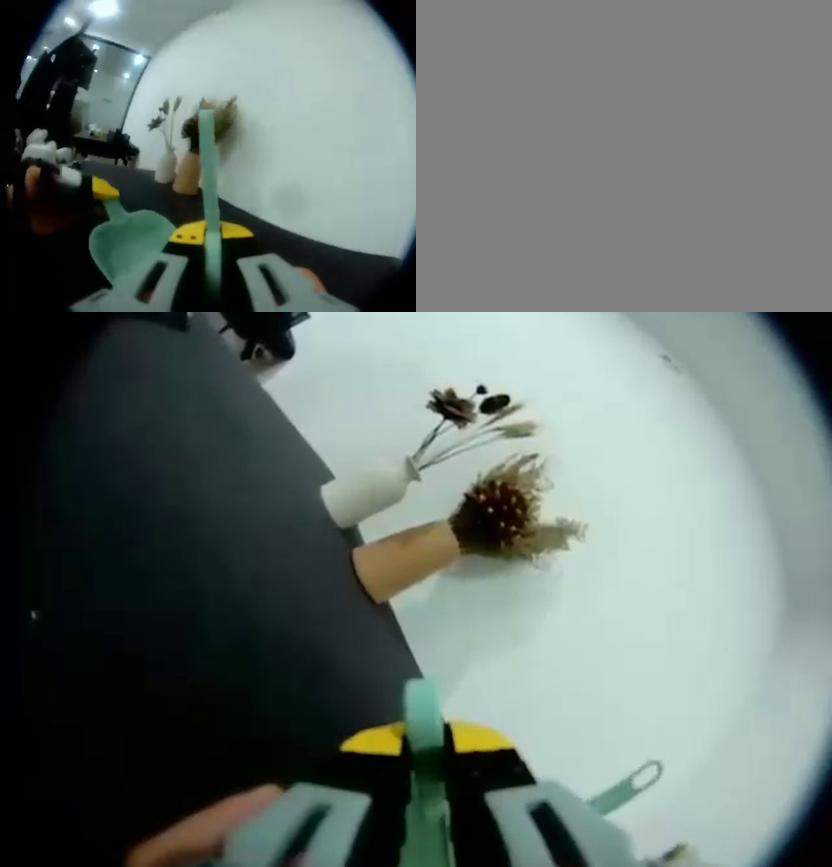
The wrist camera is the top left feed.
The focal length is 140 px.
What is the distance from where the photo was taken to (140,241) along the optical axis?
0.141 m

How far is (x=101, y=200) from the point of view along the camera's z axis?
0.441 ft

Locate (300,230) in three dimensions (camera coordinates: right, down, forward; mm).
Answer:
(250, 214, 293)

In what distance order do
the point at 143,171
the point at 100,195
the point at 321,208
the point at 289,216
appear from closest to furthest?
1. the point at 100,195
2. the point at 321,208
3. the point at 289,216
4. the point at 143,171

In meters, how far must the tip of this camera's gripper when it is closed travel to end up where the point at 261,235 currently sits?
0.229

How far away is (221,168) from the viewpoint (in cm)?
51.2

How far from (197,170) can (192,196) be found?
8.9cm

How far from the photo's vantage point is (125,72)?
5.194 feet

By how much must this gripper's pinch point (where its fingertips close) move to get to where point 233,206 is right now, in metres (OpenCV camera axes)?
(0.053, 0.115, 0.312)

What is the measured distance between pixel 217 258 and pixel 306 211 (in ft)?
1.156

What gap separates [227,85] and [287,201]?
1.685 ft

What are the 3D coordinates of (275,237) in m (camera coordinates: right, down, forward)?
(0.155, 0.202, 0.273)

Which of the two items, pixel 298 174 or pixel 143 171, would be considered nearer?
pixel 298 174

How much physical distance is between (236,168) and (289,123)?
0.236 meters

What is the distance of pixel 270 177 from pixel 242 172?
0.336ft

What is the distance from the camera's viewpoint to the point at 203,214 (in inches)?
12.91

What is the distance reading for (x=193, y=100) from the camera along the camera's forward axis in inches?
27.29

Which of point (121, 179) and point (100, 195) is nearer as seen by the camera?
point (100, 195)

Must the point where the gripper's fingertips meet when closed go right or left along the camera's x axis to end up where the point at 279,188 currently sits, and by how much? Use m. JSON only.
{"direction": "right", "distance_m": 0.181}

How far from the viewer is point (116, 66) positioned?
1.439m

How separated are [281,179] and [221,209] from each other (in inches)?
7.98

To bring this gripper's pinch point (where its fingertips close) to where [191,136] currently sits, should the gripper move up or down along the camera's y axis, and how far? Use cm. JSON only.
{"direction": "up", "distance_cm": 11.6}

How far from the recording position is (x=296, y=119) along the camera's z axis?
1.150ft

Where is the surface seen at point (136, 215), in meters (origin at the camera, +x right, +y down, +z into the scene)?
(-0.115, 0.088, 0.166)

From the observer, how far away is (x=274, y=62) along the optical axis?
0.407 metres

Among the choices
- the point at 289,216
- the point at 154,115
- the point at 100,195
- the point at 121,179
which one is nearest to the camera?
the point at 100,195

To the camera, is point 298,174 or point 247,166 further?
point 247,166
